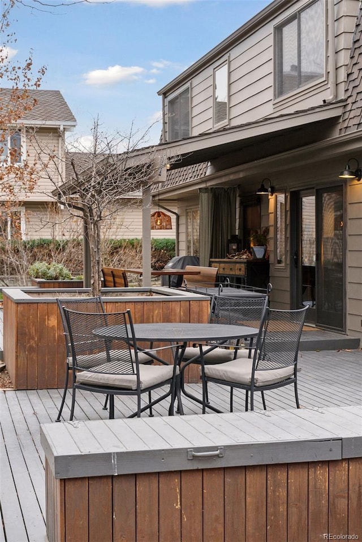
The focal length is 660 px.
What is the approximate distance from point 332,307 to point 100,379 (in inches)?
224

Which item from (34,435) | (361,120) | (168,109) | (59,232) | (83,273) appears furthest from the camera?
(59,232)

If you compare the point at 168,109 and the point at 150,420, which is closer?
the point at 150,420

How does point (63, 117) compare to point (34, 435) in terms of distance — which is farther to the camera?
point (63, 117)

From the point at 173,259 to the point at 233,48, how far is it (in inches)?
198

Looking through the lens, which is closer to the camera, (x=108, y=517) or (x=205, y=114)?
(x=108, y=517)

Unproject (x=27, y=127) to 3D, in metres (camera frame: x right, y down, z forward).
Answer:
(-4.25, -3.99, 18.28)

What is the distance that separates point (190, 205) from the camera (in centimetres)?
1585

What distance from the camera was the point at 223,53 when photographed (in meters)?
12.4

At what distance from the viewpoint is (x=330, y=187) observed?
9.66 meters

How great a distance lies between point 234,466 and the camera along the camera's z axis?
263cm

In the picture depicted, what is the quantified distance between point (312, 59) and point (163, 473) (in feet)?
26.5

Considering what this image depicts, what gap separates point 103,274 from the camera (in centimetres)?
1198

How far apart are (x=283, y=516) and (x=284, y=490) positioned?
0.36 feet

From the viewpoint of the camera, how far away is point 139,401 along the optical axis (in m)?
4.45

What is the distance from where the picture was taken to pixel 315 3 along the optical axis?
367 inches

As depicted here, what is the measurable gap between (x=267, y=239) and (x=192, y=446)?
927 centimetres

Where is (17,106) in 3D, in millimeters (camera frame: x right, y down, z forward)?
(-3083, -3093, 12430)

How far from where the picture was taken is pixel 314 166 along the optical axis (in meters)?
9.95

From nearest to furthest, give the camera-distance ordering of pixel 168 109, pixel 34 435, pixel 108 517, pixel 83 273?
1. pixel 108 517
2. pixel 34 435
3. pixel 83 273
4. pixel 168 109

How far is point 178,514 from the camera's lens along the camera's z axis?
8.54 feet

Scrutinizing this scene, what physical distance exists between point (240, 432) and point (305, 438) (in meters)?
0.28

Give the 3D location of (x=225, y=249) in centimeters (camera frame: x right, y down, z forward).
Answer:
(86, -41, 1268)
